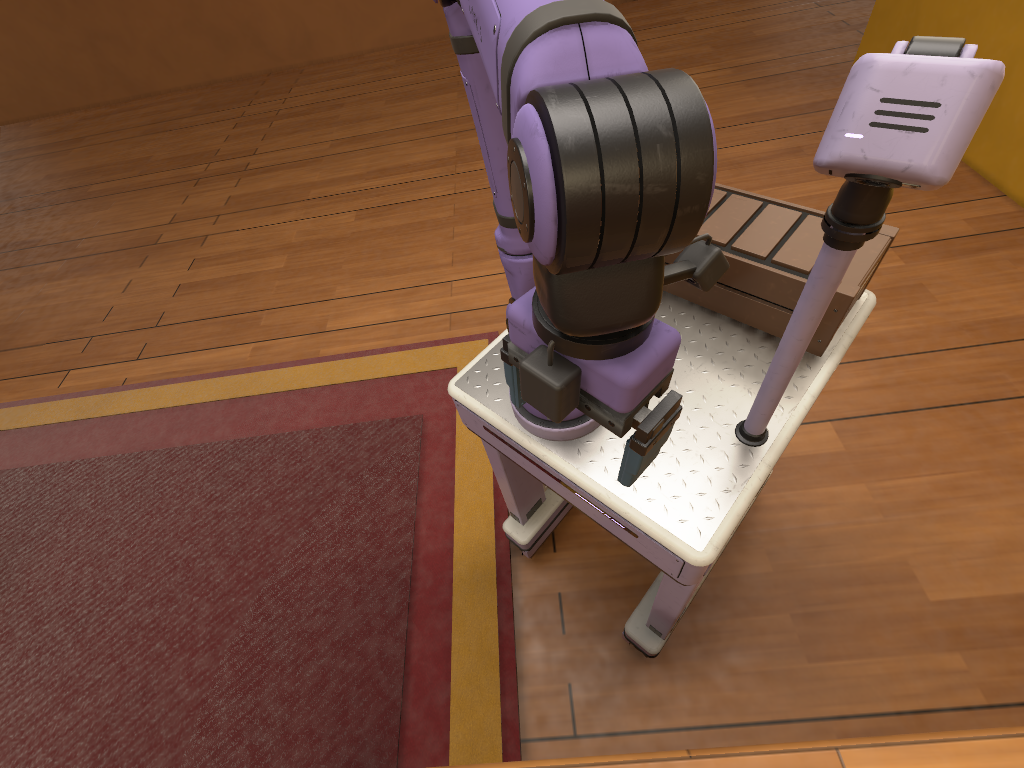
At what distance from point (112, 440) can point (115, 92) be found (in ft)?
18.051

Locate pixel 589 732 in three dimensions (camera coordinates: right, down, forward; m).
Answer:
(0.220, 0.991, 1.351)

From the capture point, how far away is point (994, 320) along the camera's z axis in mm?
1984

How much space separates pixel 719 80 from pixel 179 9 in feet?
17.711

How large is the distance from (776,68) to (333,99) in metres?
3.894

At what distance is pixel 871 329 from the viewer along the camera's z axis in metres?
2.048

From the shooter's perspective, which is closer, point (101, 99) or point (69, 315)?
point (69, 315)

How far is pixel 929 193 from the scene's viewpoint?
8.275 feet

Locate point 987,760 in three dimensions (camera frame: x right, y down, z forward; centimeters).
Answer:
(64.6, 51.1, 64.5)

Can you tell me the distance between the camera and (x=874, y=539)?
1546 mm

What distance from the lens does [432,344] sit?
234.1 centimetres

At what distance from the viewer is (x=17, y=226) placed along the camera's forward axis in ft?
12.855

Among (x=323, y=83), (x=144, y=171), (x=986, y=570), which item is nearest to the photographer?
(x=986, y=570)

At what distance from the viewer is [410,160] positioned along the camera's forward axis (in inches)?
142.07

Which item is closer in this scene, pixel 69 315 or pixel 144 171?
pixel 69 315

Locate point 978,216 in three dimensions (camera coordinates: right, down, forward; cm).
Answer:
(232.3, -83.4, 236.6)

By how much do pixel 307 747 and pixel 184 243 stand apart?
10.878 feet

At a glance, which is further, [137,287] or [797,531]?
[137,287]

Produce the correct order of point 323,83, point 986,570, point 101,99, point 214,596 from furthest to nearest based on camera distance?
point 101,99 → point 323,83 → point 214,596 → point 986,570

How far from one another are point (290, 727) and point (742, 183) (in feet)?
10.882

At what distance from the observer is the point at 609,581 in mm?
1586

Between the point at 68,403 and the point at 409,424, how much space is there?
1.899m

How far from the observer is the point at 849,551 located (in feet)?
5.036
